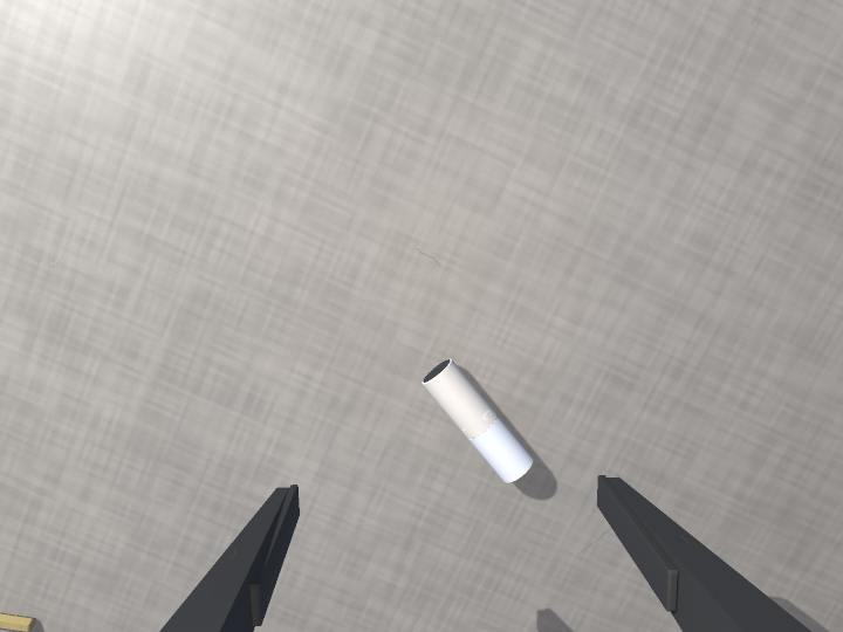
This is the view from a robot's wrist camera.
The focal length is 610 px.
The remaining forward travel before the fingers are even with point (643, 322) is 7.5 cm.
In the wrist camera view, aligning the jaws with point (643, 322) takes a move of 7.9 cm right and 3.2 cm up.
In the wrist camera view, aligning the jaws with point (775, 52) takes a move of 11.9 cm right and 12.9 cm up.
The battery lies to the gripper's right.
